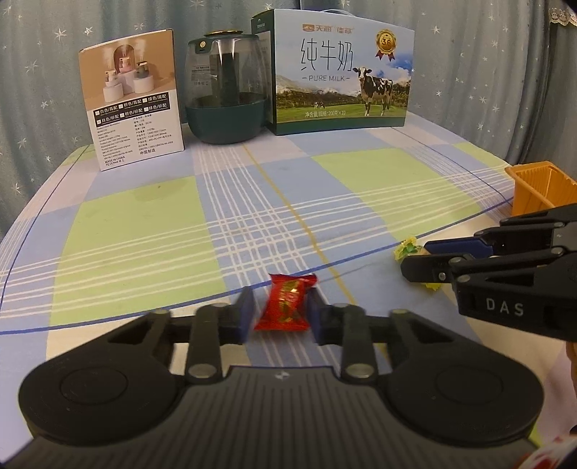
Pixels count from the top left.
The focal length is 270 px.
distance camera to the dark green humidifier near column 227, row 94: 33.7 centimetres.
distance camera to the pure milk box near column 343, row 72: 37.1 centimetres.
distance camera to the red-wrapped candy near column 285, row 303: 14.6 centimetres.
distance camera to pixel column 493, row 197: 27.9 centimetres.
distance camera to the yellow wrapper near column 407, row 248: 18.3 centimetres.
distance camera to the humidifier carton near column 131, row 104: 29.4 centimetres.
